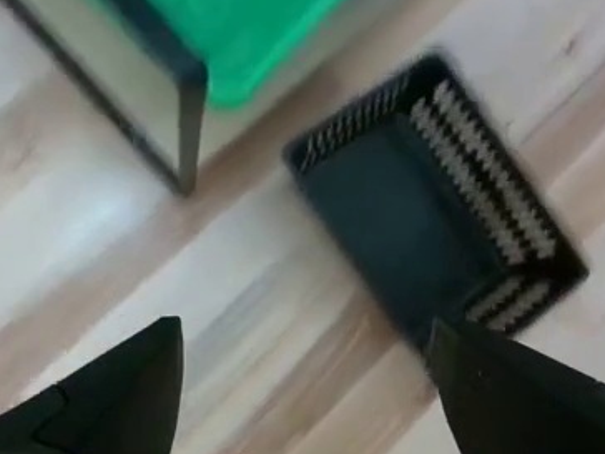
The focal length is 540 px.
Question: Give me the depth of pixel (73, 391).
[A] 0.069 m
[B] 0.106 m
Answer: [A] 0.069 m

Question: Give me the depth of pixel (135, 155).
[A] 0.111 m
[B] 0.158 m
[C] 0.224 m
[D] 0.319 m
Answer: [D] 0.319 m

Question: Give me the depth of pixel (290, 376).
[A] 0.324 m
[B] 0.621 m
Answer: [A] 0.324 m

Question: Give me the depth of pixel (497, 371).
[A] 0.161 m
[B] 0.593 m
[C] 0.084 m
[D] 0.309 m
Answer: [C] 0.084 m

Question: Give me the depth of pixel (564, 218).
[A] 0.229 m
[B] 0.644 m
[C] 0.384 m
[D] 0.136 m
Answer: [C] 0.384 m

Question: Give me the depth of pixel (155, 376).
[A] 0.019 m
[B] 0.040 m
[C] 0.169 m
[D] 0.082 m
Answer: [D] 0.082 m

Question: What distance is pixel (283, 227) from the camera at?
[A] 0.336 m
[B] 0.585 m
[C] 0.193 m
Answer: [A] 0.336 m

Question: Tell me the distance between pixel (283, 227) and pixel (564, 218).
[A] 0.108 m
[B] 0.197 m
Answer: [B] 0.197 m

